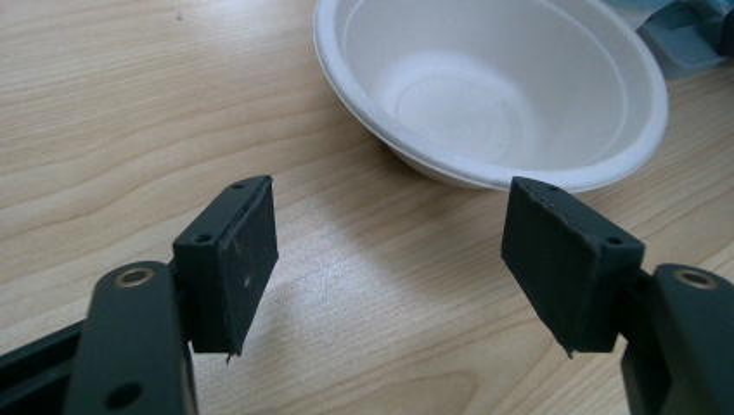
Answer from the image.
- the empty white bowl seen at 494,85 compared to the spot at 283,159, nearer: The spot at 283,159.
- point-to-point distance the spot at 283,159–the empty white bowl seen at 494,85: 115mm.
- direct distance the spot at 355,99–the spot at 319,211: 49mm.
